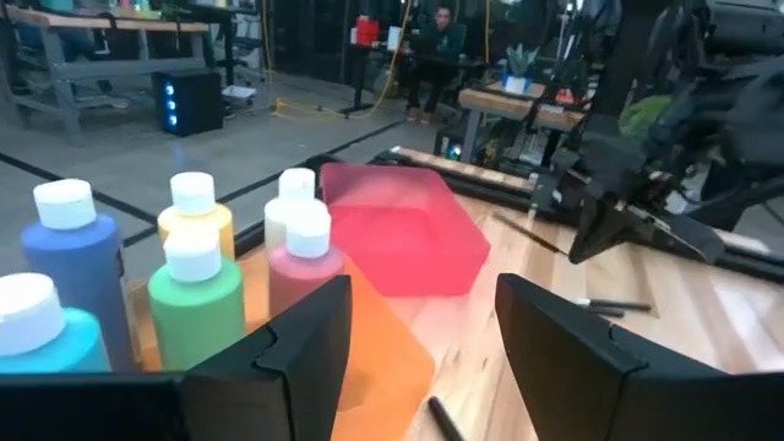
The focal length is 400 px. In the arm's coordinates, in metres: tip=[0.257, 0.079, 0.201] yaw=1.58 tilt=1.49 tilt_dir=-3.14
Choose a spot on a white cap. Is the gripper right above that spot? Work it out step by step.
White cap: pixel (31, 311)
Going straight down, the gripper lands: below the picture
Gap right in the picture ≈ -0.150 m
Gap up in the picture ≈ 0.035 m
Picture right, in the arm's axes = (cos(yaw), sin(yaw)) = (cos(1.58), sin(1.58)) = (-0.009, 1.000)
Picture up, in the arm's axes = (-sin(yaw), cos(yaw)) = (-1.000, -0.009)
Move = gap right · picture right + gap up · picture up = -0.150 · (-0.009, 1.000) + 0.035 · (-1.000, -0.009) = (-0.034, -0.150) m
New position = tip + move = (0.257, 0.079) + (-0.034, -0.150) = (0.223, -0.071) m
Distance to move = √((-0.034)² + (-0.150)²) = 0.154 m
Lined up (within 0.02 m)? 0.154 ≥ 0.02, so no
